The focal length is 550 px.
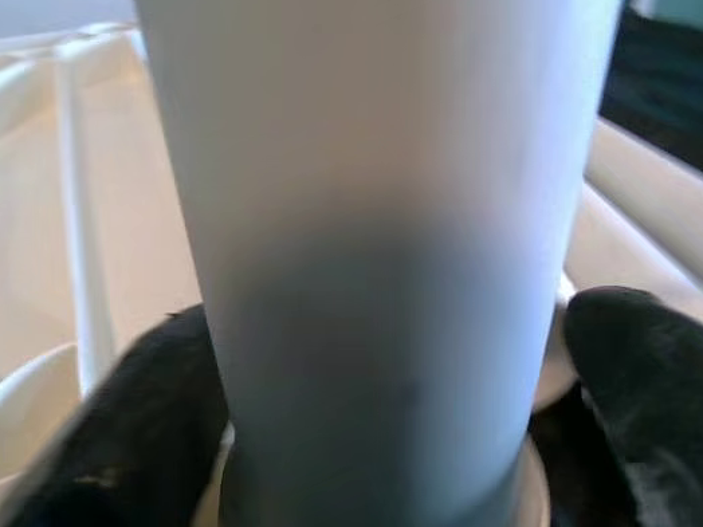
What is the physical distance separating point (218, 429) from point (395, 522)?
0.089 feet

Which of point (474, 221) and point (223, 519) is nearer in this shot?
point (474, 221)

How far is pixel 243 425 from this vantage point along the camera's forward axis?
67mm

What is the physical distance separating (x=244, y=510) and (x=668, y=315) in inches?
2.53

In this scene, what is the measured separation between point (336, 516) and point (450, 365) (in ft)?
0.079

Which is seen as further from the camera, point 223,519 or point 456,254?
point 223,519

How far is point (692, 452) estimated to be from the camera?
0.063 metres

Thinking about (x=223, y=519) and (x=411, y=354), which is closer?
(x=411, y=354)

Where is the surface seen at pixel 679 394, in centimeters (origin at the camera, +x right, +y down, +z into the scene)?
(4.1, 1.7, 6.7)

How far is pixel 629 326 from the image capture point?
7.7cm

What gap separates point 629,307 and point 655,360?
1.1cm

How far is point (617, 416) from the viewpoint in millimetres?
79

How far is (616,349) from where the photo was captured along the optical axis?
0.080 metres

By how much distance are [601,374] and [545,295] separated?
0.034m

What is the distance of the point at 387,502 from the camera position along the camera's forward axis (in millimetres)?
61

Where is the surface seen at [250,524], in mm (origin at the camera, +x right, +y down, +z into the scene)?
(-14, 35, 74)

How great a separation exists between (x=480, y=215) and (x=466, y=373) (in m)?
0.017

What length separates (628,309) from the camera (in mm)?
80

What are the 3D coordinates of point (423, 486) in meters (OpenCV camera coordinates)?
(0.008, 0.025, 0.060)

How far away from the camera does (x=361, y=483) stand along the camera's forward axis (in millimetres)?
60

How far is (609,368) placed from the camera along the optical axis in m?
0.082
